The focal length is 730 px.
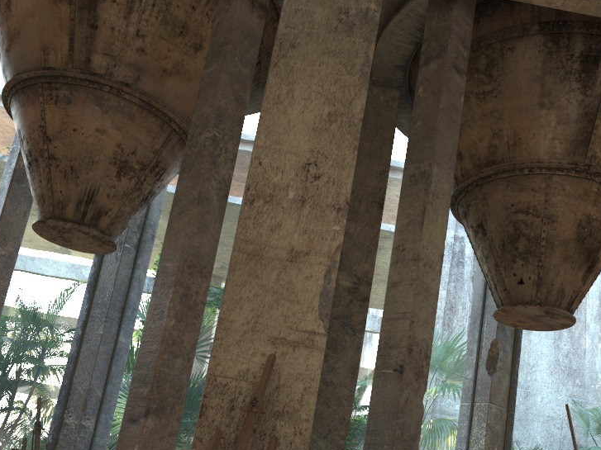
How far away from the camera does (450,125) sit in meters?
6.39

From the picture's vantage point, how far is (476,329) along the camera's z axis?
3972 cm

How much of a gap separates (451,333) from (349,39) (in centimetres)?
4207

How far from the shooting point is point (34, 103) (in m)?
7.22

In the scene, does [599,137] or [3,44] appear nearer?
[599,137]

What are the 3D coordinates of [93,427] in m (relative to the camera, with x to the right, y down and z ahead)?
(-2.68, 2.61, 9.24)

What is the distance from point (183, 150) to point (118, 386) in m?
28.5

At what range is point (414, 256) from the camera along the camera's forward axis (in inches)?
230

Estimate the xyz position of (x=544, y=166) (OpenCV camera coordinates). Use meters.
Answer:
(2.32, -0.55, 6.98)

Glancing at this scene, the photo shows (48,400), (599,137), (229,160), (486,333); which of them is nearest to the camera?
(229,160)

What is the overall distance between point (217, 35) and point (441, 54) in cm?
195

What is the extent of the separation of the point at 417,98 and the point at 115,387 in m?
30.6

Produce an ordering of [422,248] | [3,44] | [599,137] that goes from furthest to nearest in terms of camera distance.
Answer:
[3,44]
[599,137]
[422,248]

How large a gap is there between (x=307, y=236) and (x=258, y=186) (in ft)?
1.41

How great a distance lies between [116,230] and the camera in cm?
747

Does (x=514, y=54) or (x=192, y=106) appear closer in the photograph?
(x=514, y=54)

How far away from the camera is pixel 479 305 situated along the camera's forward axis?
40.3 metres

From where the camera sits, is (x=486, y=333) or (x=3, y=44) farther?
(x=486, y=333)

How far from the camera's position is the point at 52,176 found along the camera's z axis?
282 inches

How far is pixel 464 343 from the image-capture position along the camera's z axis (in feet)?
148

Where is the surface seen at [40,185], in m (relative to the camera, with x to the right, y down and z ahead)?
(-2.49, -0.36, 7.24)

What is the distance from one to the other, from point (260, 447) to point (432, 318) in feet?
7.88

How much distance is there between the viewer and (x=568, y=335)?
49357mm
